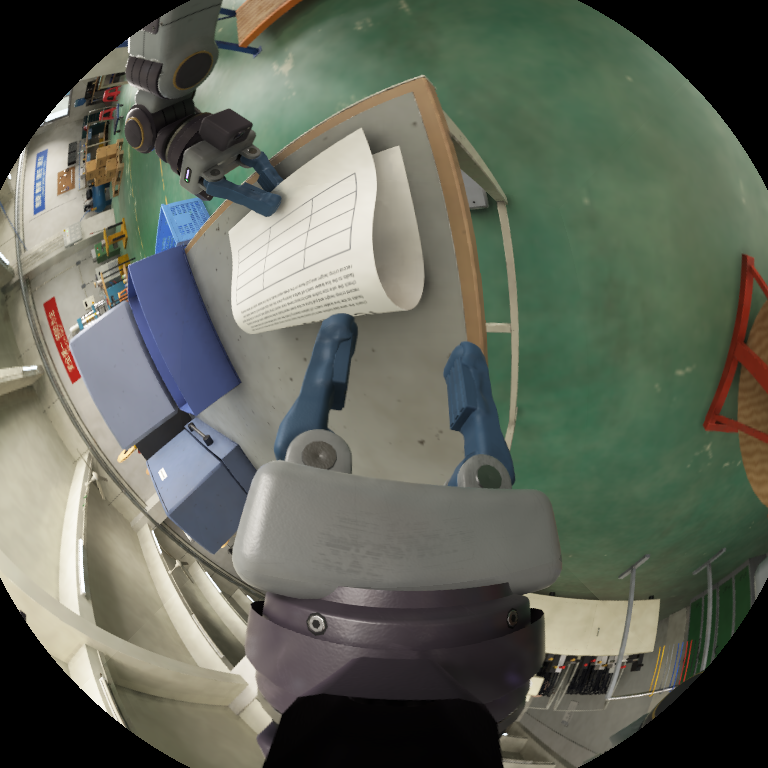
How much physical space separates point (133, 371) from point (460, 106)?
1214mm

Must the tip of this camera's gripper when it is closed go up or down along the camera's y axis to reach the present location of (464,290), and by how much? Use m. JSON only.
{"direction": "up", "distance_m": 0.049}

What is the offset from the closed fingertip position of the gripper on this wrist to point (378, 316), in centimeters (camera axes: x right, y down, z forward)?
(-1.4, -4.1, 9.8)

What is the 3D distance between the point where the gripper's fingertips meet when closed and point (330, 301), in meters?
0.076

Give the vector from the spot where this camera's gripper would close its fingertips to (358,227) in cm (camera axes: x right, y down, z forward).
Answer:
(-2.5, -7.7, 1.5)

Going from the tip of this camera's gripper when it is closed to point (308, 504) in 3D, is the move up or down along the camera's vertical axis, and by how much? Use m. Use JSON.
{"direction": "down", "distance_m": 0.039}

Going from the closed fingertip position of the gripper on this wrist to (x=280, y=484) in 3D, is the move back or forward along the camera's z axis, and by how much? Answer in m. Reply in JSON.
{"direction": "back", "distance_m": 0.078}

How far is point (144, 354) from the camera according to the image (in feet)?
1.352

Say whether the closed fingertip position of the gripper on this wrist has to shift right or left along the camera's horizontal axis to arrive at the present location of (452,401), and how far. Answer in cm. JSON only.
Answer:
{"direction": "right", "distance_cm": 2.0}

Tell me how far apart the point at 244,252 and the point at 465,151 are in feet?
0.862

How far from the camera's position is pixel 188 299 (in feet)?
1.161

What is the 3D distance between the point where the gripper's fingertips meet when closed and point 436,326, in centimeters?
8.6

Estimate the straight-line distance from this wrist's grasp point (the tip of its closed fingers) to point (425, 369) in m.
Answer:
0.107

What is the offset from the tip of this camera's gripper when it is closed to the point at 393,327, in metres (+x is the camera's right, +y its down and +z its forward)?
(-0.001, -0.031, 0.096)

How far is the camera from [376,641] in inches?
0.92

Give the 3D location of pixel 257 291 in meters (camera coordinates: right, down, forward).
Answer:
(-0.118, -0.087, 0.212)

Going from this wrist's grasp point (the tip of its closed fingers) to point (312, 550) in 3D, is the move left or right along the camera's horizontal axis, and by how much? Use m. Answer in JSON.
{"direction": "left", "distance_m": 0.021}

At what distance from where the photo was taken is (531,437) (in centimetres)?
104.2

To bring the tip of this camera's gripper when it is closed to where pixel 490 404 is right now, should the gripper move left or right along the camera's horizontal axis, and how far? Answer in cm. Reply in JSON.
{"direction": "right", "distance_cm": 3.3}

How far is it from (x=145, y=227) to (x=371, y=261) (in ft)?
14.485
